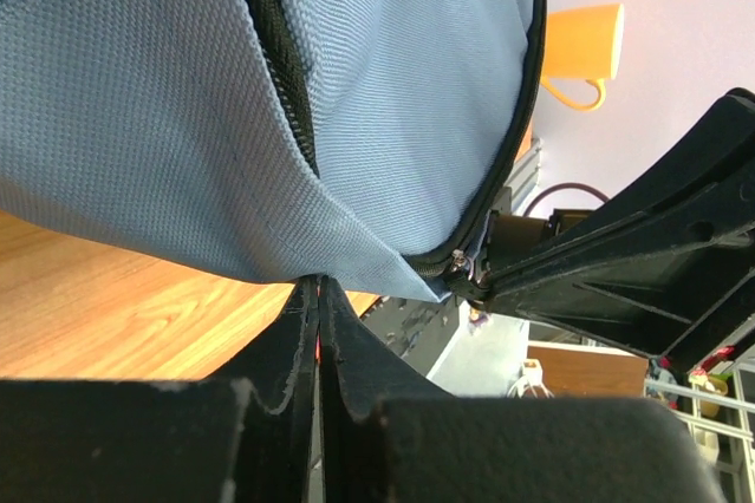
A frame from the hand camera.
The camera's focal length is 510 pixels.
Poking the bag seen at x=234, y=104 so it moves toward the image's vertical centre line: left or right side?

Left

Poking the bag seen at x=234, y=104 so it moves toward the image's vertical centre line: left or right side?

Left

